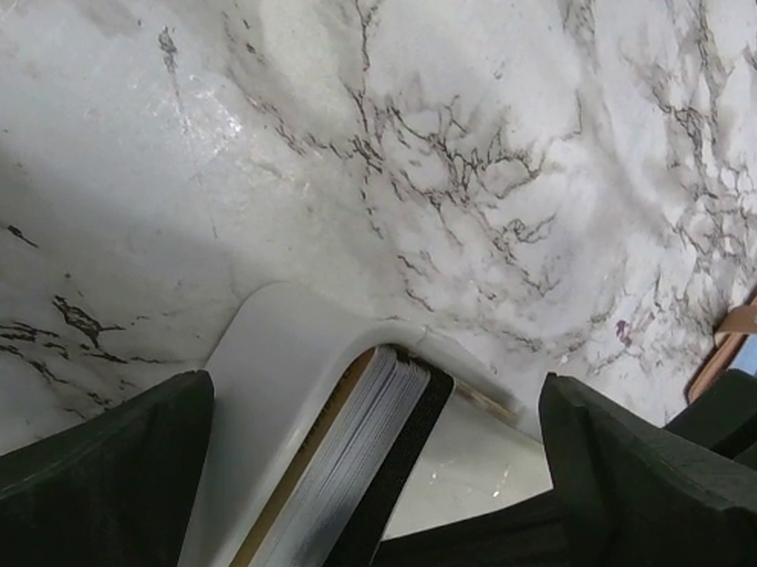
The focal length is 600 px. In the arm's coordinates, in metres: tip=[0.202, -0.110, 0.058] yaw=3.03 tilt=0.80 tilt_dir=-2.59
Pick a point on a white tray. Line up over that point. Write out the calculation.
White tray: at (268, 381)
Going straight down, the gripper lands at: (375, 389)
Gap right in the picture ≈ -0.021 m
Gap up in the picture ≈ 0.003 m
Picture right, in the arm's axes = (cos(yaw), sin(yaw)) = (cos(3.03), sin(3.03)) = (-0.994, 0.111)
Picture up, in the arm's axes = (-sin(yaw), cos(yaw)) = (-0.111, -0.994)
Move = gap right × picture right + gap up × picture up = -0.021 × (-0.994, 0.111) + 0.003 × (-0.111, -0.994) = (0.021, -0.005) m
Goal = tip + move = (0.202, -0.110) + (0.021, -0.005) = (0.223, -0.115) m
Length of the move = √(0.021² + (-0.005)²) = 0.022 m
Lined up before moving (within 0.02 m)? 0.022 ≥ 0.02, so no
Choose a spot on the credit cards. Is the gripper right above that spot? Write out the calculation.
Credit cards: at (309, 537)
Going straight down, the gripper lands at: (375, 389)
Gap right in the picture ≈ -0.024 m
Gap up in the picture ≈ -0.031 m
Picture right, in the arm's axes = (cos(yaw), sin(yaw)) = (cos(3.03), sin(3.03)) = (-0.994, 0.111)
Picture up, in the arm's axes = (-sin(yaw), cos(yaw)) = (-0.111, -0.994)
Move = gap right × picture right + gap up × picture up = -0.024 × (-0.994, 0.111) + (-0.031) × (-0.111, -0.994) = (0.027, 0.028) m
Goal = tip + move = (0.202, -0.110) + (0.027, 0.028) = (0.229, -0.082) m
Length of the move = √(0.027² + 0.028²) = 0.039 m
Lined up (within 0.02 m)? 0.039 ≥ 0.02, so no
